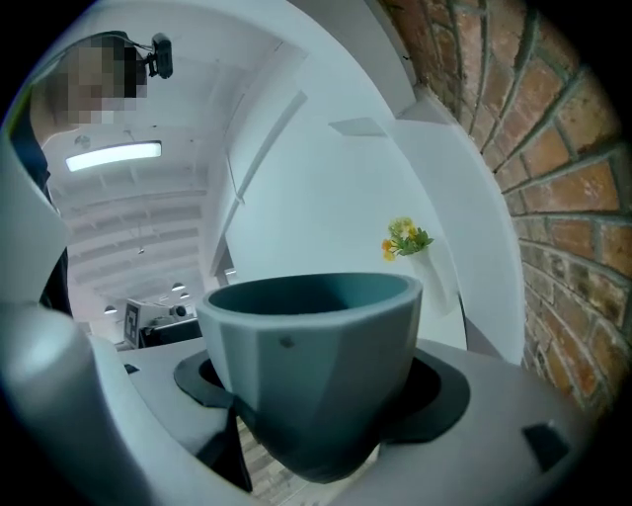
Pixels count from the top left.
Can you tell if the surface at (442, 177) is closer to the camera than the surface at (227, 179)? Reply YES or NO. YES.
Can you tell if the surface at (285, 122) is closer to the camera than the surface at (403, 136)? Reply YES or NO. NO.
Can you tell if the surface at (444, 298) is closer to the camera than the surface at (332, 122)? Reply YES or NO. YES.
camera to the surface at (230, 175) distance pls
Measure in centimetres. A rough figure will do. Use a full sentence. Looking through the camera, the surface at (230, 175) is about 143 cm away.
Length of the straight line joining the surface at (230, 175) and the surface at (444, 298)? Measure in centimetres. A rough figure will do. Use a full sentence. A straight line from the surface at (230, 175) to the surface at (444, 298) would be 202 cm long.
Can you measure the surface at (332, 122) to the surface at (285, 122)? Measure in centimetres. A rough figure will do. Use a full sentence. In the real scene, the surface at (332, 122) and the surface at (285, 122) are separated by 61 cm, point to point.
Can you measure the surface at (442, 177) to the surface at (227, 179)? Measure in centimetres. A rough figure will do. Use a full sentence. The Euclidean distance from the surface at (442, 177) to the surface at (227, 179) measures 196 cm.
